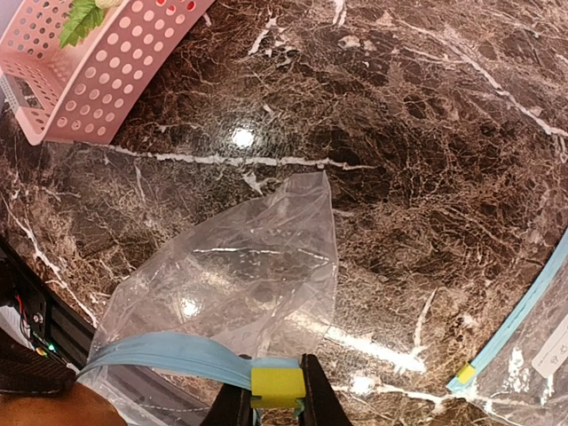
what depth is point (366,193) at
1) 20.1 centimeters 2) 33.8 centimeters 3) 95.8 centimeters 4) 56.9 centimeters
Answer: 1)
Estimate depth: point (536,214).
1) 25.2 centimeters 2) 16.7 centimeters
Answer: 2)
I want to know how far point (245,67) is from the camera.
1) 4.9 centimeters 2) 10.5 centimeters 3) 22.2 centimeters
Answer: 3)
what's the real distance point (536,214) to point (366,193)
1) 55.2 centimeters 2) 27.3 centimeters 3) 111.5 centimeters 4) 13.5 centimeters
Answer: 4)
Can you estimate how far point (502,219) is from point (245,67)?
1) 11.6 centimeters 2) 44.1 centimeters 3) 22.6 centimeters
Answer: 3)
